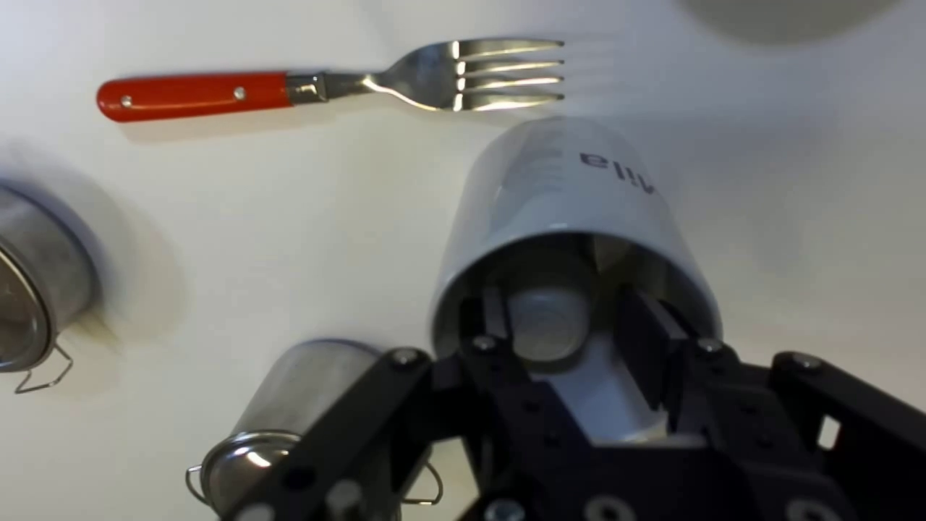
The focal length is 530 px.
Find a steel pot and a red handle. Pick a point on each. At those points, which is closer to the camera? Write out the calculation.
Steel pot: at (46, 268), depth ~ 24.9 cm
Red handle: at (204, 95), depth ~ 21.5 cm
Compare the depths: 21.5 < 24.9
Closer: red handle
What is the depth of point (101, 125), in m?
0.240
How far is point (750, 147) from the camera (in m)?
0.213
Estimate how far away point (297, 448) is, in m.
0.092
